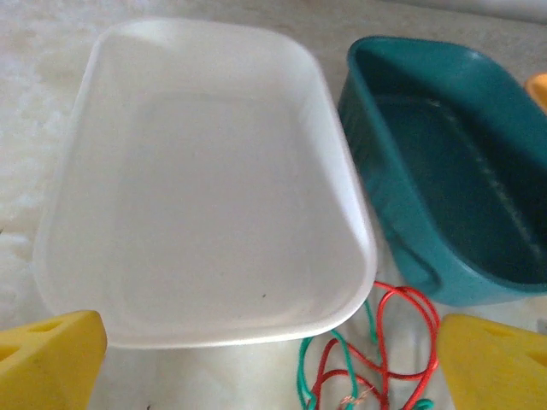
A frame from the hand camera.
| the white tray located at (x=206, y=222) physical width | 6.5 inches |
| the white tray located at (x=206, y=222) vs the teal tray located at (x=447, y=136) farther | the teal tray |
